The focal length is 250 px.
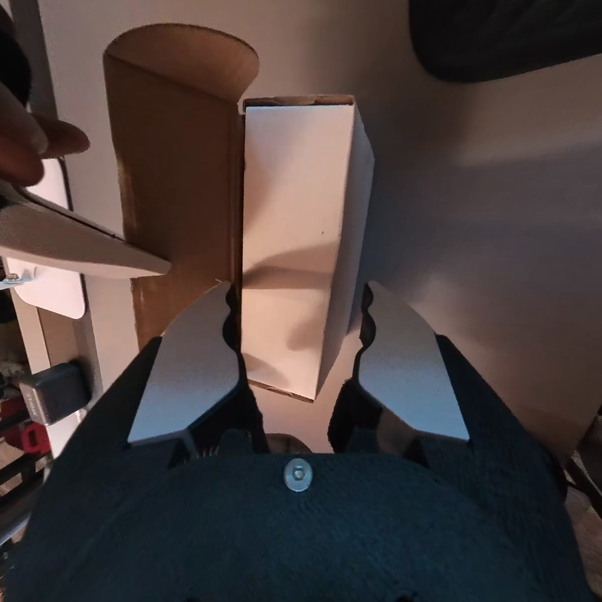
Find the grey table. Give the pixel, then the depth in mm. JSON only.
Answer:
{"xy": [472, 211], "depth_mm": 186}

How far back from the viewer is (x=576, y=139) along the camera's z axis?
0.16 meters

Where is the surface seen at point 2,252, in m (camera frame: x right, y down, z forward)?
(-0.083, -0.014, 0.070)

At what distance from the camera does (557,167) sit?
16.4 centimetres

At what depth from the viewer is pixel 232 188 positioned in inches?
4.95

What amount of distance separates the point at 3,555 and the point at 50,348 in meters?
2.23

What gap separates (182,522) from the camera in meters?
0.04

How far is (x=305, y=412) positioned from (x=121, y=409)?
247mm

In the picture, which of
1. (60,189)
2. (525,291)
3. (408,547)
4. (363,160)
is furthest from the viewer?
(60,189)

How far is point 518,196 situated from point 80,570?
0.26 meters

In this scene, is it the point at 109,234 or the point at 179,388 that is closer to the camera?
the point at 179,388

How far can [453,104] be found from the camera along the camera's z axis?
0.568 ft

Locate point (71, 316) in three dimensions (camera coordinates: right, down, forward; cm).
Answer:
(-34.6, 2.3, 38.0)

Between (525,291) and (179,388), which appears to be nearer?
(179,388)

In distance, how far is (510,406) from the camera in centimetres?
21.2

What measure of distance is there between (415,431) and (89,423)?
8.0 centimetres

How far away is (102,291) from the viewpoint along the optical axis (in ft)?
1.14

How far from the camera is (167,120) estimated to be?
0.332 feet

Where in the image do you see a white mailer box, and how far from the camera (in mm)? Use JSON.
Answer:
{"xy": [293, 211], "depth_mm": 125}
